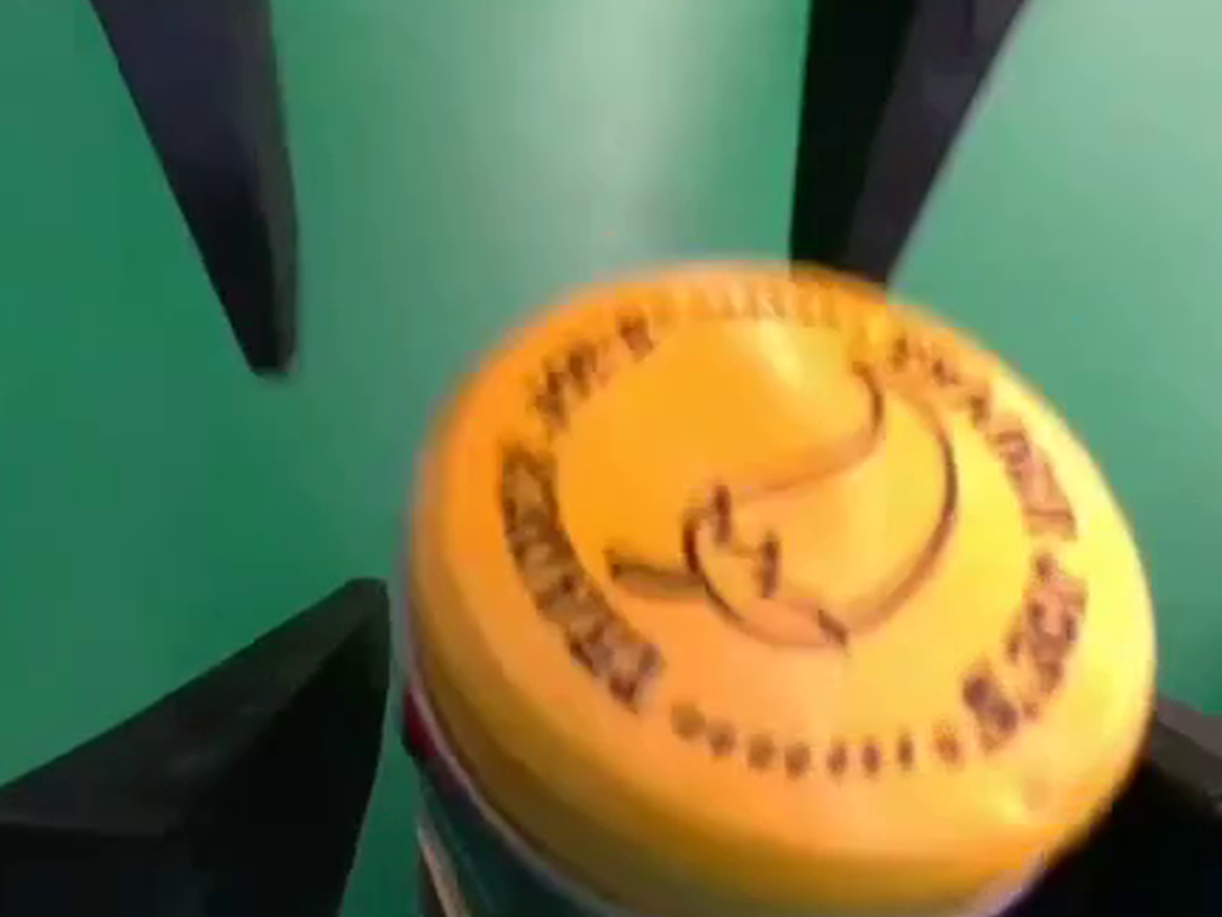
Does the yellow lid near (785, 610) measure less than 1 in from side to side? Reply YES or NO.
NO.

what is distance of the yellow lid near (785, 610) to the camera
0.058 m.

